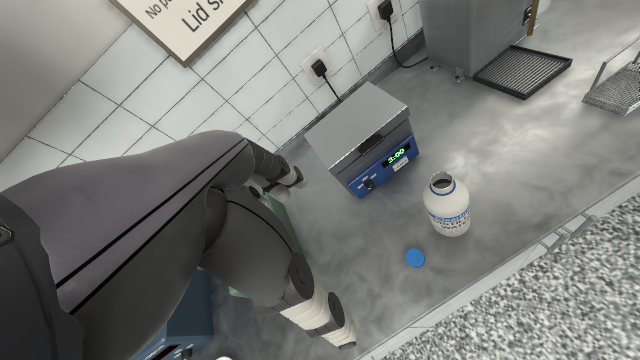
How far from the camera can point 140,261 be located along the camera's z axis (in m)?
0.045

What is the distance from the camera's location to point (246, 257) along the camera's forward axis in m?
0.074

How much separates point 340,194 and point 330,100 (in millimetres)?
346

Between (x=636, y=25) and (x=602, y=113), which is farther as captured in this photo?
(x=636, y=25)

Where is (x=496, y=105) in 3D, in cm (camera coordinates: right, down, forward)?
(44.0, -18.6, 56.4)

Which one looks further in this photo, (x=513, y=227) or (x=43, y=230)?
(x=513, y=227)

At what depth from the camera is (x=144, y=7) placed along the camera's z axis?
47.0 cm

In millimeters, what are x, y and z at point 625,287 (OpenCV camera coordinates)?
(1199, 422, 889)

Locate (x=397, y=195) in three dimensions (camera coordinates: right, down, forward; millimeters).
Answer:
(199, 40, 582)

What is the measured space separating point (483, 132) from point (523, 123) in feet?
0.246

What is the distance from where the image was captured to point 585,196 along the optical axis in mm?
403

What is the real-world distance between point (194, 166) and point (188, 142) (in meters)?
0.019

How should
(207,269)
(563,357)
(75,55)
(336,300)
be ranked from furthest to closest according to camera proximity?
1. (563,357)
2. (75,55)
3. (336,300)
4. (207,269)

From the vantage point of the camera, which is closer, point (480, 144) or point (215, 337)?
point (480, 144)

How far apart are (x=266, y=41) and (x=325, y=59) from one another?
18.2 cm

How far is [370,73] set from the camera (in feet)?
2.574

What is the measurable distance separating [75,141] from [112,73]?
21.3cm

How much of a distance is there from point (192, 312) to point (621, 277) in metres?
1.590

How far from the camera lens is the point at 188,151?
0.077 meters

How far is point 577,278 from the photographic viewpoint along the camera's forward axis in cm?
96.2

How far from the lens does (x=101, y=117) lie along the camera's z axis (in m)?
0.568

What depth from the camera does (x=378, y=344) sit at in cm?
45.3

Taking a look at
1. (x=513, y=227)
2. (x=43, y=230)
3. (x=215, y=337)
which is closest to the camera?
(x=43, y=230)
